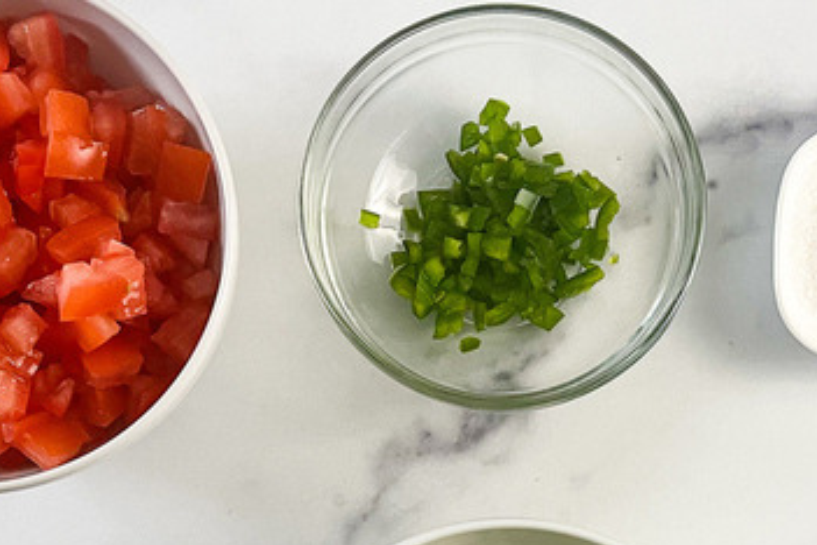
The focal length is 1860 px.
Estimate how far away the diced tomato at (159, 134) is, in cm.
51.8
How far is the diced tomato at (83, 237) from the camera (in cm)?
50.2
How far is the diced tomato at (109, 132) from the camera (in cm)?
51.4
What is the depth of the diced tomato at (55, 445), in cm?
50.8
